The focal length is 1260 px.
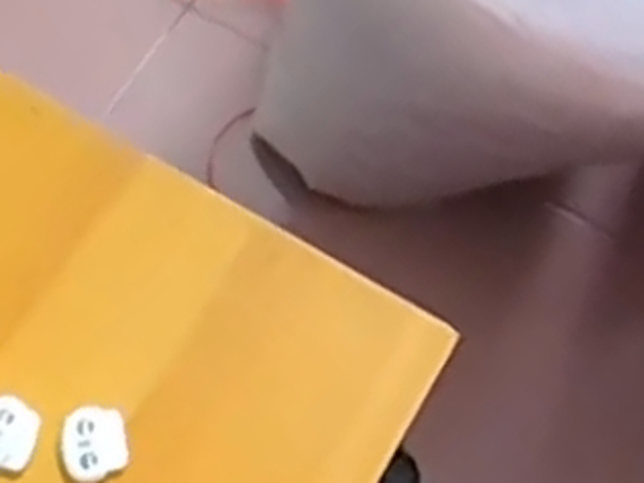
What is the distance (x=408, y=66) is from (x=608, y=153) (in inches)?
5.54

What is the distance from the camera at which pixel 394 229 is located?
3.154ft

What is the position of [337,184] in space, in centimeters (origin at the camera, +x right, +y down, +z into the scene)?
(1.1, -4.2, 92.1)

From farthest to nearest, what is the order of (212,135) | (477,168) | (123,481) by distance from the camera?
1. (212,135)
2. (477,168)
3. (123,481)

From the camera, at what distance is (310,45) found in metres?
0.88

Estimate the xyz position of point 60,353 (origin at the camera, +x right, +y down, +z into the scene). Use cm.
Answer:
(-8.2, 3.5, 39.2)

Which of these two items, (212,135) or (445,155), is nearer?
(445,155)

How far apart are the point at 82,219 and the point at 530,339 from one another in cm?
62.7

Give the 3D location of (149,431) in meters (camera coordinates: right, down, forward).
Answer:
(-0.053, 0.058, 0.388)

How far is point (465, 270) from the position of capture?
970 millimetres

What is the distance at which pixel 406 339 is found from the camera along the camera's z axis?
400mm

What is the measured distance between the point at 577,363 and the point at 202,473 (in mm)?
633

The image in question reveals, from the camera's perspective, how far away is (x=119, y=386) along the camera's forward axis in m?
0.39

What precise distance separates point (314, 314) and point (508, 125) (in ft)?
1.48

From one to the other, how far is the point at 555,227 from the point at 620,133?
0.572 ft

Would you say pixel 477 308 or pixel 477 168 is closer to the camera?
pixel 477 168

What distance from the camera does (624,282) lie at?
3.123 ft

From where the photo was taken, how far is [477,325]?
38.73 inches

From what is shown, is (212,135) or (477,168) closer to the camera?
(477,168)

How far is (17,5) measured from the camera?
1.10m

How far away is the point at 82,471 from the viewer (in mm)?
385

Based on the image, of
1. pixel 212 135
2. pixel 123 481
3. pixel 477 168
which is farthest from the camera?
pixel 212 135

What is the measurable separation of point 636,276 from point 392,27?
281 millimetres
